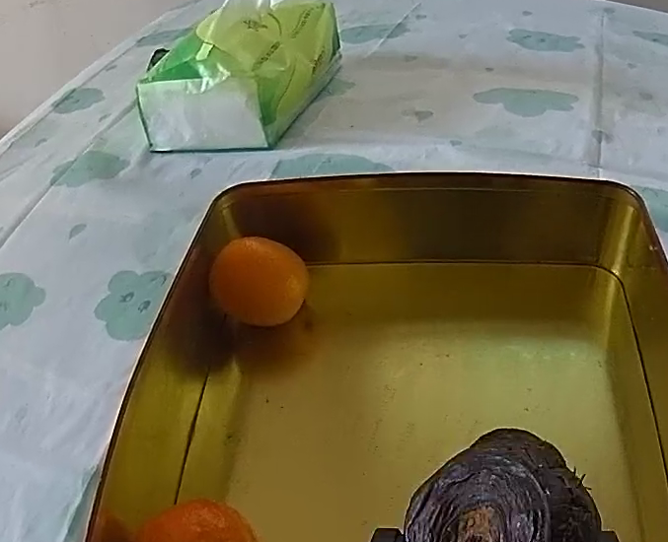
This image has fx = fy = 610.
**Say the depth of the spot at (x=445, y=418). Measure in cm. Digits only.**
21.0

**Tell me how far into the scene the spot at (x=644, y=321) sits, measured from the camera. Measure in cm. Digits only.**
21.0

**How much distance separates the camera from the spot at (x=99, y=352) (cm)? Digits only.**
26.5

